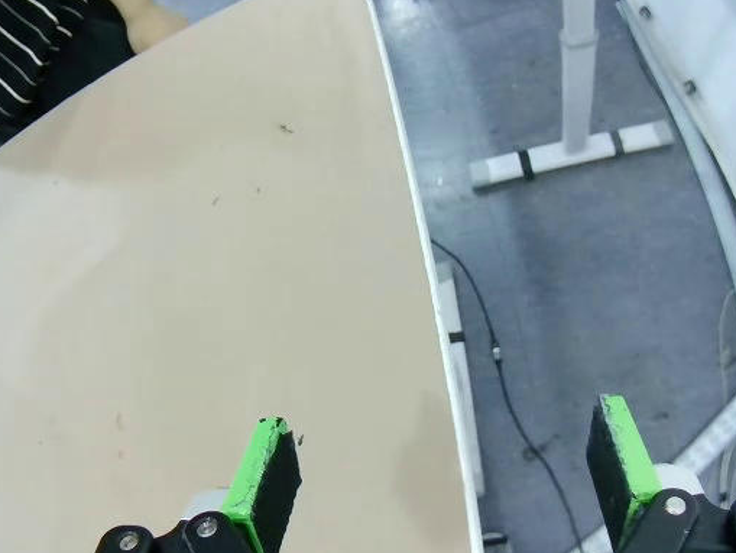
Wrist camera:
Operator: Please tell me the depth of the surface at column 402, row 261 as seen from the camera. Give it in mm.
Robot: Roughly 304mm.
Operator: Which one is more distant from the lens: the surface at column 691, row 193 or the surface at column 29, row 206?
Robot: The surface at column 691, row 193, by depth.
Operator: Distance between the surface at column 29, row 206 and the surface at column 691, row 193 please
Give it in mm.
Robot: ~1413mm
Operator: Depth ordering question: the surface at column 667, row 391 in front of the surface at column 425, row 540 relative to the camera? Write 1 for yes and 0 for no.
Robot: 0
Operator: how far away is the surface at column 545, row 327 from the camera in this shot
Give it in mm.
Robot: The surface at column 545, row 327 sits about 1224mm away.
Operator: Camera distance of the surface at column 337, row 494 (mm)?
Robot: Maybe 271mm.
